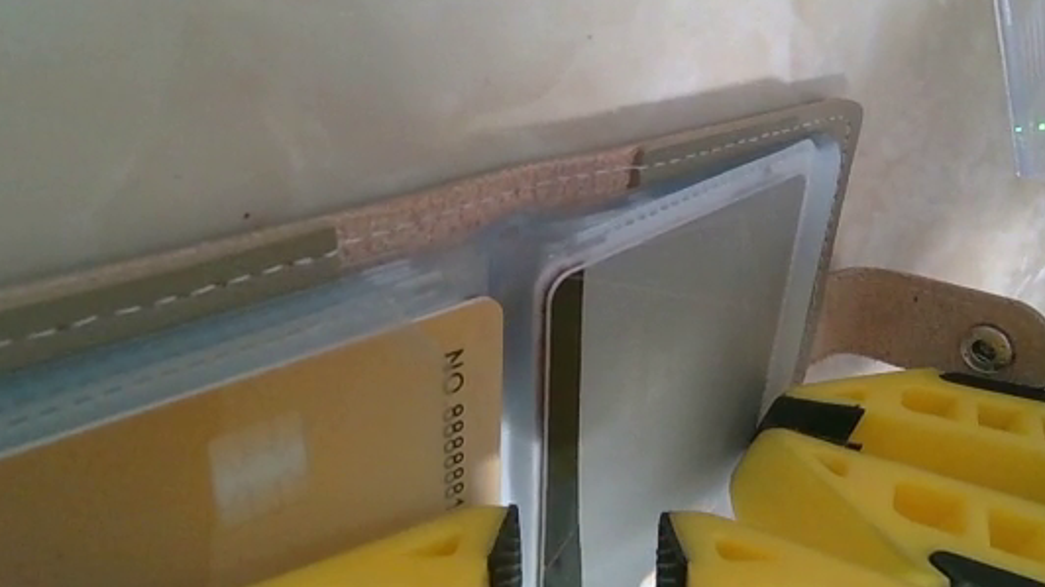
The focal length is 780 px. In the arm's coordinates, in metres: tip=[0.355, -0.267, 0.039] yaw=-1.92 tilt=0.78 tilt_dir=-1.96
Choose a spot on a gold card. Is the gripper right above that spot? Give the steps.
Gold card: pixel (224, 476)
Where the gripper would land: (523, 491)
Offset right in the picture ≈ -0.034 m
Offset up in the picture ≈ 0.025 m
Picture right, in the arm's axes = (cos(yaw), sin(yaw)) = (cos(-1.92), sin(-1.92)) = (-0.342, -0.940)
Picture up, in the arm's axes = (-sin(yaw), cos(yaw)) = (0.940, -0.342)
Move = offset right × picture right + offset up × picture up = -0.034 × (-0.342, -0.940) + 0.025 × (0.940, -0.342) = (0.035, 0.023) m
Goal = tip + move = (0.355, -0.267) + (0.035, 0.023) = (0.390, -0.244) m
Length of the move = √(0.035² + 0.023²) = 0.042 m
Lined up (within 0.02 m)? 0.042 ≥ 0.02, so no
